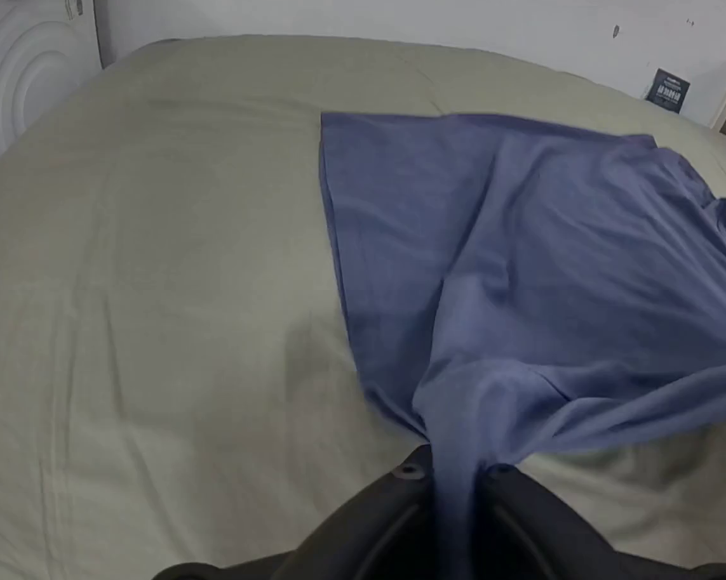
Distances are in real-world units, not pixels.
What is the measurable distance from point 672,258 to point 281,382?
0.385m

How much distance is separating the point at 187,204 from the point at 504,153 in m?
0.338

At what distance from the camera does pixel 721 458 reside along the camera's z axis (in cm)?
15.9

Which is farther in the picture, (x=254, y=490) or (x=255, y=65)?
(x=255, y=65)

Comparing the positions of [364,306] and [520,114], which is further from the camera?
[520,114]

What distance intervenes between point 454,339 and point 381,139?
0.270 metres

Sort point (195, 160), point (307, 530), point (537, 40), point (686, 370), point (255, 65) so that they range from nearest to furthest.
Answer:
point (307, 530)
point (686, 370)
point (195, 160)
point (255, 65)
point (537, 40)

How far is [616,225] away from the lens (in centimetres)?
31.0

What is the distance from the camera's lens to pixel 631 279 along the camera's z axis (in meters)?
0.264

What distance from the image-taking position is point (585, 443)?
17.0cm

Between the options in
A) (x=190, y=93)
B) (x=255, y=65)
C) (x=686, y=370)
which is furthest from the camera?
(x=255, y=65)

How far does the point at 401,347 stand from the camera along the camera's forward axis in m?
0.230

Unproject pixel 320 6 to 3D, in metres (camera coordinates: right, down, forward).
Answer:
(-0.169, -0.773, 0.810)

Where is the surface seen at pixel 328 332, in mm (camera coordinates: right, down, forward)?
(-23, 28, 237)

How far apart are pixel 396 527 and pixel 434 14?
1110 mm

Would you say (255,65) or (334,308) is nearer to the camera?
(334,308)

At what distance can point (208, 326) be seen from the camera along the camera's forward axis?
0.238 meters

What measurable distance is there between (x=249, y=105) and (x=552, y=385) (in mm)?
491

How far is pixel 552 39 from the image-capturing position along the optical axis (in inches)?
31.62

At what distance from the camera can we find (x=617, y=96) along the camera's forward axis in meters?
0.732

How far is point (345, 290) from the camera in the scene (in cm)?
25.8

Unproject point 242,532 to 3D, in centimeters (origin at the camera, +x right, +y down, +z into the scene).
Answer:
(-7.1, 12.5, 16.1)

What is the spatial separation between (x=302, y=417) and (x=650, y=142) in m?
0.665
